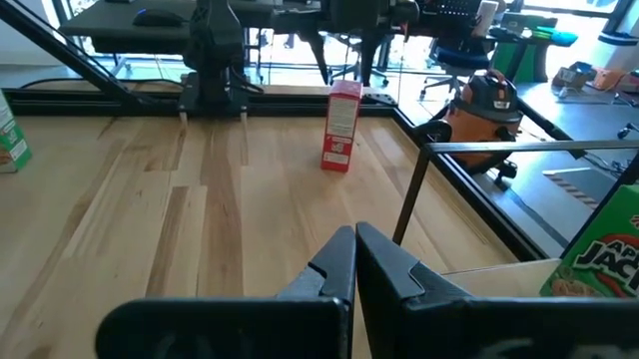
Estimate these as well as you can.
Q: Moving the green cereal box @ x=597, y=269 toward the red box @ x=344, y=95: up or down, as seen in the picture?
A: up
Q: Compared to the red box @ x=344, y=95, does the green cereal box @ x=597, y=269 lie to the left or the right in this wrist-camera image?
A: right
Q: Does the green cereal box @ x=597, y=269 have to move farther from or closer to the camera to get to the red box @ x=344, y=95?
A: farther
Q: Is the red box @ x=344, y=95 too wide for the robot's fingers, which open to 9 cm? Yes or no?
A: no
